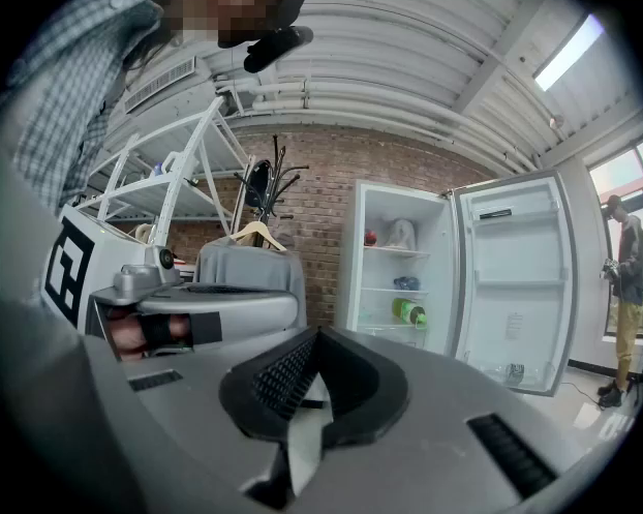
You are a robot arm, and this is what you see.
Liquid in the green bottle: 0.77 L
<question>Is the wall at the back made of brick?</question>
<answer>Yes, it's brick.</answer>
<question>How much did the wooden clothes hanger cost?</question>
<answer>I can't tell the hanger's price from a photo.</answer>
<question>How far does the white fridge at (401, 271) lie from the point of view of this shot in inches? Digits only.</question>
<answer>39.2</answer>
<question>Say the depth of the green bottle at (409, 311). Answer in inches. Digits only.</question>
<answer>27.8</answer>
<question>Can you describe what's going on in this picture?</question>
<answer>A wide-angle view over a grey gripper shows a room with an open white fridge, a white rack, a dark coat stand, a grey garment on a hanger, and people at the left and right edges.</answer>
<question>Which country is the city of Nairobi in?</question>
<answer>Nairobi is in Kenya.</answer>
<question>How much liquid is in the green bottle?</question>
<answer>0.77 L</answer>
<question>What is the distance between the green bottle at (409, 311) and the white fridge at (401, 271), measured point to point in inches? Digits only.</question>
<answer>14.0</answer>
